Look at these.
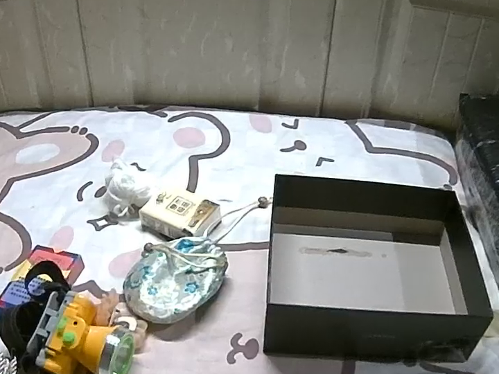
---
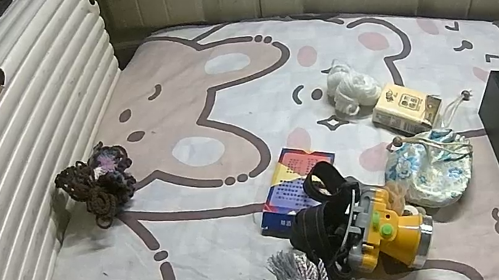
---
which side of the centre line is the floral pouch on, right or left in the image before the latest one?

left

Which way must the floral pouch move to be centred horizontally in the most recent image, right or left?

left

